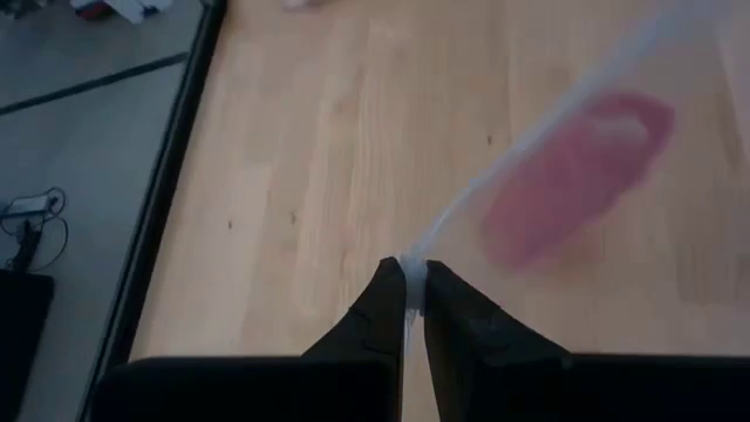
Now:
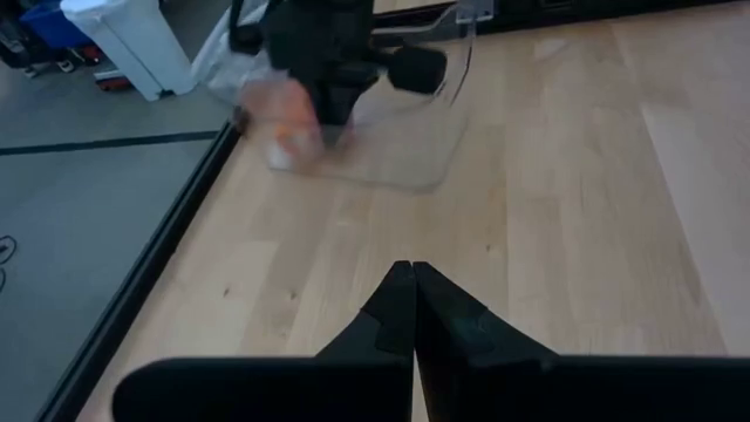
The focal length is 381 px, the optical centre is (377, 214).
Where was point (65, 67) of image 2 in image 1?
[40, 1]
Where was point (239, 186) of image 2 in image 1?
[222, 111]
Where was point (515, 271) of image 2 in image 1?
[521, 162]
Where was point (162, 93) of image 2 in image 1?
[145, 11]
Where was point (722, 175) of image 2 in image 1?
out of view
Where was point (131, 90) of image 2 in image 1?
[114, 15]
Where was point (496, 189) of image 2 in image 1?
[497, 67]
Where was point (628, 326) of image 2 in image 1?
[650, 209]
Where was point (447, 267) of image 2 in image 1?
[446, 169]
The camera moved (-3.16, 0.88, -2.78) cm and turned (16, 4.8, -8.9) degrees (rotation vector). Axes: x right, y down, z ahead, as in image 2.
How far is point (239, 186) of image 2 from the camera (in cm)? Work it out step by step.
Same point in image 1: (222, 111)
Lens distortion: small
With the camera's turn undone = (222, 111) rotated by (-16, -4.8, 8.9) degrees = (201, 193)
Shift in x = 201 - 239 = -38 px
Pixels from centre = 201 - 377 = -176 px
Depth = (focal length × move right - pixels from centre × move ahead) / shift = (381 × (-3.16) - (-176) × (-2.78)) / (-38) = (-1203.96 - 489.28) / (-38) = -1693.24 / (-38) = 44.6 cm
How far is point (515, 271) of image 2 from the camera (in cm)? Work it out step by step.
Same point in image 1: (521, 162)
Lens distortion: small
With the camera's turn undone = (521, 162) rotated by (-16, -4.8, 8.9) degrees = (485, 289)
Shift in x = 485 - 515 = -30 px
Pixels from centre = 485 - 377 = 108 px
Depth = (focal length × move right - pixels from centre × move ahead) / shift = (381 × (-3.16) - 108 × (-2.78)) / (-30) = (-1203.96 - (-300.24)) / (-30) = -903.72 / (-30) = 30.1 cm
